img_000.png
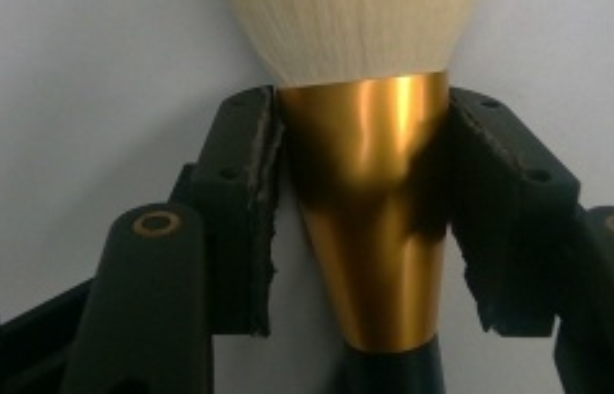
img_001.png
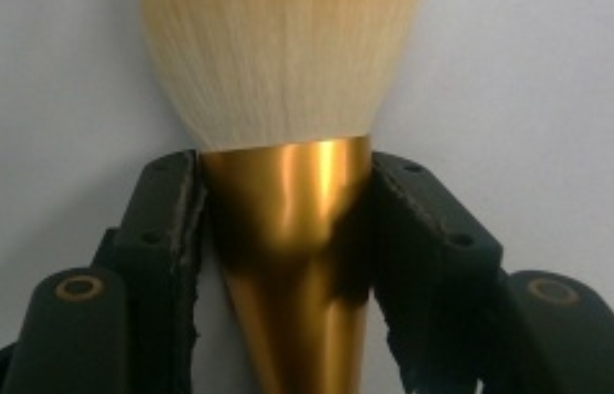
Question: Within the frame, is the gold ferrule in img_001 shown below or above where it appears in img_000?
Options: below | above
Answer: below

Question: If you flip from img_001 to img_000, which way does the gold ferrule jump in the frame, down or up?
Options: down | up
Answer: up

